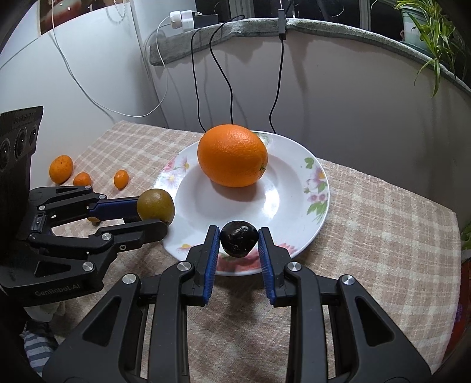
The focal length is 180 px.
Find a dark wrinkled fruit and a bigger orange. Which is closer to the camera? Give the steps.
Dark wrinkled fruit: pixel (239, 237), depth ~ 11.3 cm
Bigger orange: pixel (232, 156), depth ~ 16.1 cm
Compare the depths: 11.3 < 16.1
Answer: dark wrinkled fruit
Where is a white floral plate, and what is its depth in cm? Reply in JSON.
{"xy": [288, 201], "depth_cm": 17.4}
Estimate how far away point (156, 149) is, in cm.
29.0
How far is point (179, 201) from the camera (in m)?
0.185
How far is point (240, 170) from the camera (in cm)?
16.5
